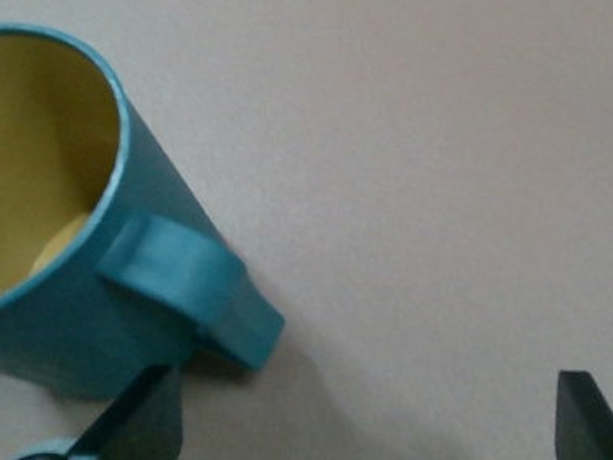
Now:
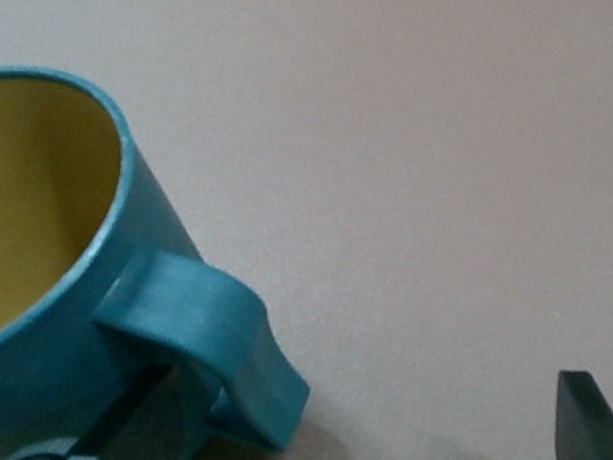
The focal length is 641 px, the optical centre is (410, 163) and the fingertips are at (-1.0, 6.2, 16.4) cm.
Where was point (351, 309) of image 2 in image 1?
[323, 228]
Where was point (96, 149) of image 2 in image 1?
[93, 98]
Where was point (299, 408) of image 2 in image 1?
[274, 336]
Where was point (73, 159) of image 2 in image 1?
[69, 99]
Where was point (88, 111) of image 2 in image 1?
[83, 67]
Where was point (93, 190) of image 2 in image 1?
[90, 122]
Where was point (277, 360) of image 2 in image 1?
[255, 300]
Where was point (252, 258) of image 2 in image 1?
[235, 178]
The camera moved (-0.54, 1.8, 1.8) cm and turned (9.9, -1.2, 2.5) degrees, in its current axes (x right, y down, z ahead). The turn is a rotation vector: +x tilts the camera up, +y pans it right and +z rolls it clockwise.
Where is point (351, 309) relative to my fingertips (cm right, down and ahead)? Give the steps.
Same point in image 1: (323, 228)
Lens distortion: small
Corrected for the turn = (323, 228) rotated by (-9.9, 1.2, -2.5) degrees = (339, 346)
Disparity in y = 346 − 309 = 37 px
Pixels from centre = 346 − 163 = 183 px
Depth = (focal length × move down − pixels from centre × move ahead) ÷ disparity = (641 × 1.8 − 183 × 1.8) ÷ 37 = (1153.8 − 329.4) ÷ 37 = 824.4 ÷ 37 = 22.3 cm
Right of the camera = (x − centre x) × depth ÷ focal length = (351 − 410) × 22.3 ÷ 641 = -2.1 cm
Down from the camera = (y − centre y) × depth ÷ focal length = (309 − 163) × 22.3 ÷ 641 = 5.1 cm
Offset = (right, down, depth) − fingertips = (-2.1, 5.1, 22.3) − (-1.0, 6.2, 16.4) = (-1.1, -1.1, 5.9) cm
Is that point where the fingertips would close? no
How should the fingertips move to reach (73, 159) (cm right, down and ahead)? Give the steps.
Same point in image 1: (69, 99)
Lens distortion: small
Corrected for the turn = (69, 99) rotated by (-9.9, 1.2, -2.5) degrees = (86, 225)
Disparity in y = 225 − 159 = 66 px
Pixels from centre = 225 − 163 = 62 px
Depth = (focal length × move down − pixels from centre × move ahead) ÷ disparity = (641 × 1.8 − 62 × 1.8) ÷ 66 = (1153.8 − 111.6) ÷ 66 = 1042.2 ÷ 66 = 15.8 cm
Right of the camera = (x − centre x) × depth ÷ focal length = (73 − 410) × 15.8 ÷ 641 = -8.3 cm
Down from the camera = (y − centre y) × depth ÷ focal length = (159 − 163) × 15.8 ÷ 641 = -0.1 cm
Offset = (right, down, depth) − fingertips = (-8.3, -0.1, 15.8) − (-1.0, 6.2, 16.4) = (-7.3, -6.3, -0.6) cm
Is that point where the fingertips would close? no
